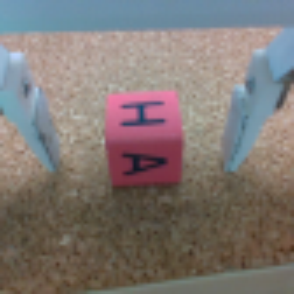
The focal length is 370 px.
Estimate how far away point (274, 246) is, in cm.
16.4
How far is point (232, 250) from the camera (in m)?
0.163
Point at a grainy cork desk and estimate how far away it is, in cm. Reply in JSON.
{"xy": [148, 236], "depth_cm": 16.9}
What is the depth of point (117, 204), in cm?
18.1
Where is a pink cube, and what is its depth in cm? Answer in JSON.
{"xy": [148, 141], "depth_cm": 16.5}
